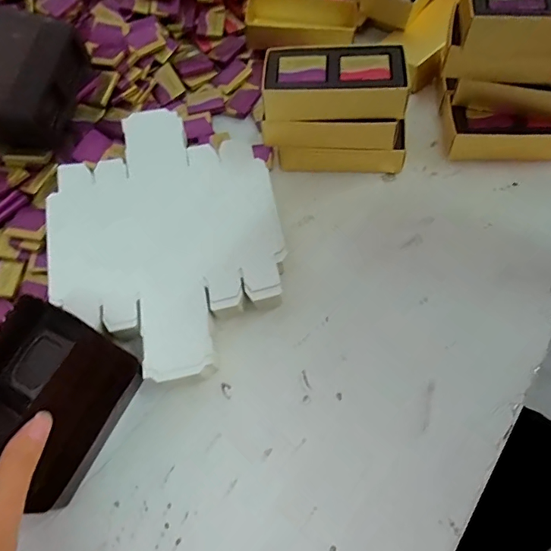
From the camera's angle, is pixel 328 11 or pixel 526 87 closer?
pixel 526 87

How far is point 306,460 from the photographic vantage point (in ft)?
1.034

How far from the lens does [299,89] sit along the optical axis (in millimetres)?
352

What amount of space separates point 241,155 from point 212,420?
231 millimetres

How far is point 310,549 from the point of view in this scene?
291mm

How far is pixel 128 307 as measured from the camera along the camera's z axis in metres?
0.358

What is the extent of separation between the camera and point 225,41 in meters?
0.509

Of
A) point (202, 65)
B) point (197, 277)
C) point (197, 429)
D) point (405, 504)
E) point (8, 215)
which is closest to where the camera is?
point (405, 504)

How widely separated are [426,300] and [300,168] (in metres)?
0.165

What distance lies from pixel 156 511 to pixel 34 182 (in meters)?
0.313

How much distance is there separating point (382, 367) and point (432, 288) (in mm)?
79

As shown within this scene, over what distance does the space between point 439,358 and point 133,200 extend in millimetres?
287

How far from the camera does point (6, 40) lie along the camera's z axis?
0.416 metres

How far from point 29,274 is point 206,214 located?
0.166 m

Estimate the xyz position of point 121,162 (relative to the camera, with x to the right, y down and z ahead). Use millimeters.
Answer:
(-142, -104, 414)

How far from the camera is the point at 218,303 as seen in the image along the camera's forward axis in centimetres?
35.2

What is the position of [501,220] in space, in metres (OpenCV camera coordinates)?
(0.194, -0.047, 0.386)

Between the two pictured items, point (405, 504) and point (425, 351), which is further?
point (425, 351)

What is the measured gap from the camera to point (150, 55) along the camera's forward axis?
490 millimetres

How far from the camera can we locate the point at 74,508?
316 mm

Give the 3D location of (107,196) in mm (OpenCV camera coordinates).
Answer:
(-149, -70, 398)

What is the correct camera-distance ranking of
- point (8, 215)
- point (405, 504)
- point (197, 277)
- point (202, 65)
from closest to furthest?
point (405, 504), point (197, 277), point (8, 215), point (202, 65)

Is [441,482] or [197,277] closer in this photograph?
[441,482]
